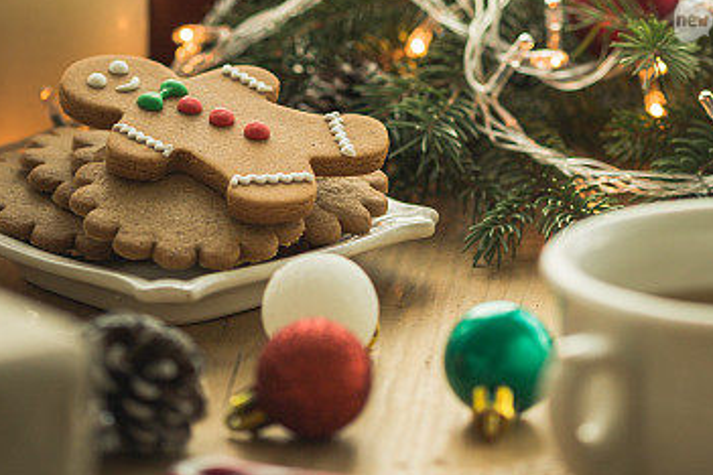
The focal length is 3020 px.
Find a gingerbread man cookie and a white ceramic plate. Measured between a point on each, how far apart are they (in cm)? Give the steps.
Gingerbread man cookie: at (218, 132), depth ≈ 100.6 cm
White ceramic plate: at (163, 283), depth ≈ 96.6 cm
Difference in the image plane ≈ 4.9 cm
Depth difference = 100.6 − 96.6 = 4.0 cm
Straight-line distance = √(difference in the image plane² + depth difference²) = √(4.9² + 4.0²) = 6.3 cm
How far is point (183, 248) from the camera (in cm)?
97.0
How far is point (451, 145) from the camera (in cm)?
108.9
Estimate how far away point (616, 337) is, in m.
0.85
